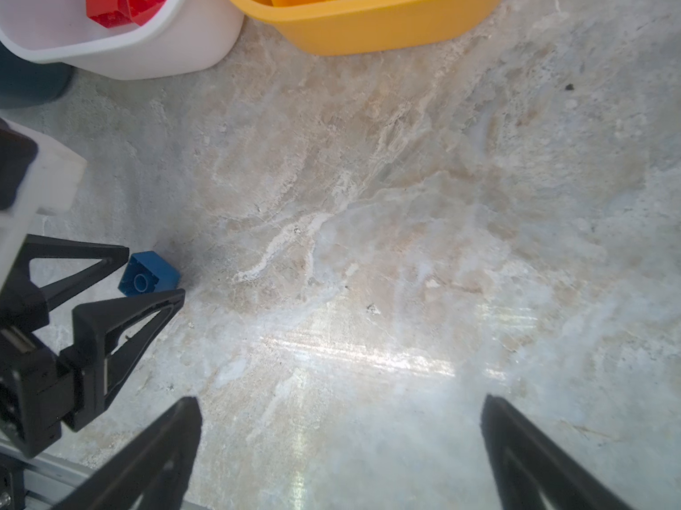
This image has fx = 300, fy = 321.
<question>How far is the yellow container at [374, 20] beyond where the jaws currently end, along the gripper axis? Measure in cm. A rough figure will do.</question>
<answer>~11 cm</answer>
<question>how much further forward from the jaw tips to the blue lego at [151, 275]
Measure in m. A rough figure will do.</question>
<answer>~0.14 m</answer>
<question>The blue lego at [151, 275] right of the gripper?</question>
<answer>no</answer>
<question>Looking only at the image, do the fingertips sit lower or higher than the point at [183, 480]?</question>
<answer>higher</answer>
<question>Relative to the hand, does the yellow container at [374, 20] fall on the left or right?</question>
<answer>right</answer>
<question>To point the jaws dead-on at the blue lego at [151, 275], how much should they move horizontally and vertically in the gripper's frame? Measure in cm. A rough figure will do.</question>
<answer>left: 15 cm / down: 4 cm</answer>
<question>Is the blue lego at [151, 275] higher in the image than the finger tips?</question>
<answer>yes</answer>
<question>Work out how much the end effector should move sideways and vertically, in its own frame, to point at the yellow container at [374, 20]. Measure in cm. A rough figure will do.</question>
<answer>right: 2 cm / up: 11 cm</answer>
